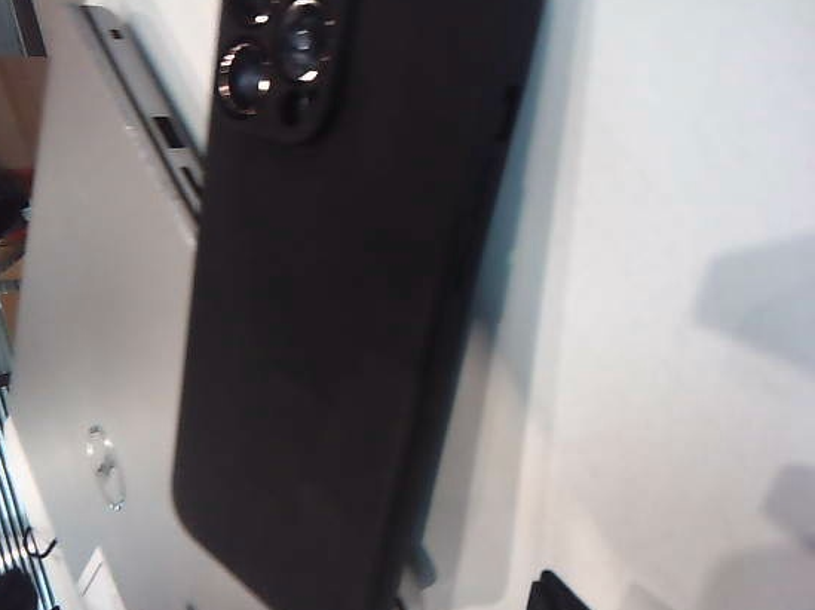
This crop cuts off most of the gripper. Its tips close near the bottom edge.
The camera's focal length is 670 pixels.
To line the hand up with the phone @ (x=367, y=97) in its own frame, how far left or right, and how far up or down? The gripper should go 11 mm to the right and 51 mm up.
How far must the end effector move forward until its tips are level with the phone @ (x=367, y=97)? Approximately 78 mm.
